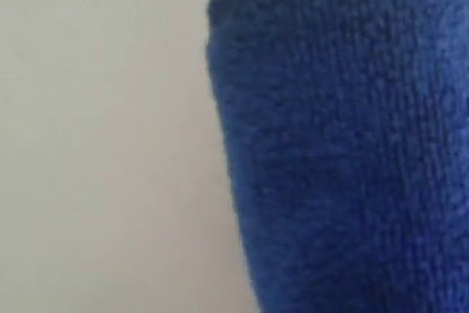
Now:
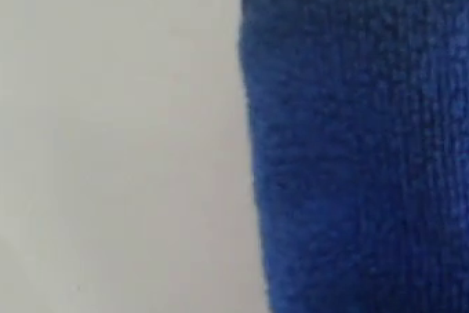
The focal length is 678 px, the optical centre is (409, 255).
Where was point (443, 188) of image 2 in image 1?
moved
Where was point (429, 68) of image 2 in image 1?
moved
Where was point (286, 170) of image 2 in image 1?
moved
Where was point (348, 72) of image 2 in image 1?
moved
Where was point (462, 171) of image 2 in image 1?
moved
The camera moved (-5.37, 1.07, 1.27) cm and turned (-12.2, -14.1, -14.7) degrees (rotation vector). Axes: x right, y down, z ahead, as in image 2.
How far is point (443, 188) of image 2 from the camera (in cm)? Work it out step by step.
In image 1: it moved, so can't triangulate
Depth by eye: about 8.4 cm
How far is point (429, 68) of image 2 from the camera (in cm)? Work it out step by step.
In image 1: it moved, so can't triangulate
Depth by eye: about 8.2 cm
